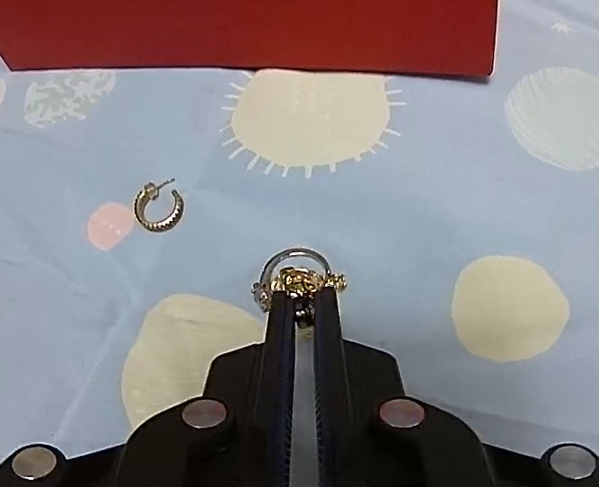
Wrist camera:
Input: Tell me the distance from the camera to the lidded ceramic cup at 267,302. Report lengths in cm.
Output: can't see any lidded ceramic cup
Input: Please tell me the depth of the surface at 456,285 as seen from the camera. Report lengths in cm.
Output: 15.9cm
